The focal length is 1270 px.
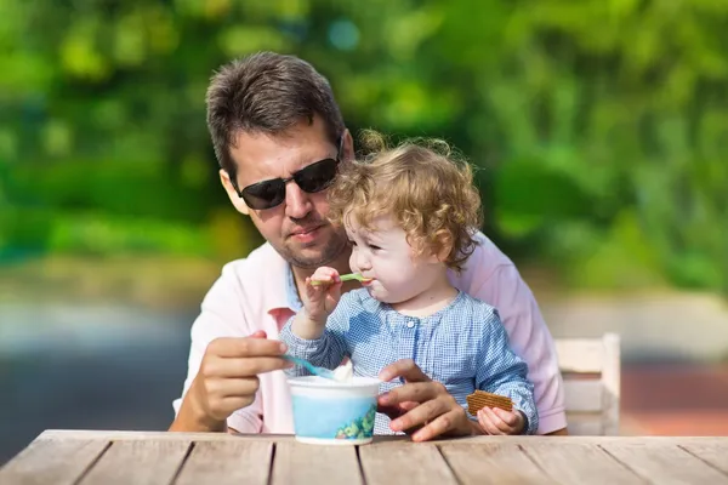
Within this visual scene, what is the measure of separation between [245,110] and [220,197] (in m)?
13.0

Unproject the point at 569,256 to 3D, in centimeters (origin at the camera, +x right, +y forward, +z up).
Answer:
(258, 1588, -17)

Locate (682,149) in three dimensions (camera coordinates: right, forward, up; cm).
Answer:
(378, 1506, 110)

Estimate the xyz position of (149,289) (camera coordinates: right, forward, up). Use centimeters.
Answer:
(-259, 1535, -57)

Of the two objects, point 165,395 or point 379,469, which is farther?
point 165,395

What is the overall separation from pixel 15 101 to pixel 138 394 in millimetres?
6885

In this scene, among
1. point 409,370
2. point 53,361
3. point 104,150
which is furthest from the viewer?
point 104,150

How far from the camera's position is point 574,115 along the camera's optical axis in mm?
15312

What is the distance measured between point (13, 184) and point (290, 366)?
1343cm

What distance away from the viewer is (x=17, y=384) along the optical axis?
36.5 ft

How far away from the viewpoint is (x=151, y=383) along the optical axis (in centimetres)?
1040

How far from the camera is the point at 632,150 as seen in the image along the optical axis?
15.0 meters

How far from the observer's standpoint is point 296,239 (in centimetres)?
280

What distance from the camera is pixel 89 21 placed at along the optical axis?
15297 millimetres

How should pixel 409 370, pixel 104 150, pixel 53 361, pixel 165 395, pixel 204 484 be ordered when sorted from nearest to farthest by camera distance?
1. pixel 204 484
2. pixel 409 370
3. pixel 165 395
4. pixel 53 361
5. pixel 104 150

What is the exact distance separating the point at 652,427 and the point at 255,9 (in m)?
8.39

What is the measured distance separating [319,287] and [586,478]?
647mm

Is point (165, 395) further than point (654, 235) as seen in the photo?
No

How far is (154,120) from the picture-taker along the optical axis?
1518 cm

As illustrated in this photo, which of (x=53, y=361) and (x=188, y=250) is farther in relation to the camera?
(x=188, y=250)

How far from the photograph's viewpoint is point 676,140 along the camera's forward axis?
1516 cm

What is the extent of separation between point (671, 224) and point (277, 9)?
5345 millimetres

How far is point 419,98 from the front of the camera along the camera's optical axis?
15.5 meters
